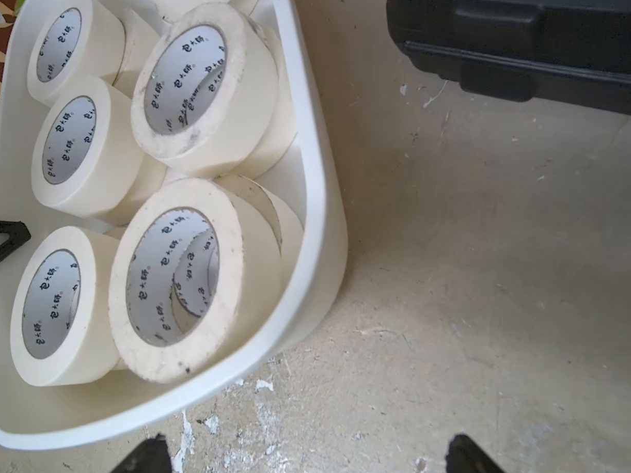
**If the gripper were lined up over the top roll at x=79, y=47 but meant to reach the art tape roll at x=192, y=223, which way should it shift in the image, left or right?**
right

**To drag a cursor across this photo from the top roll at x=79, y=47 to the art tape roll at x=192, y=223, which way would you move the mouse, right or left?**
right

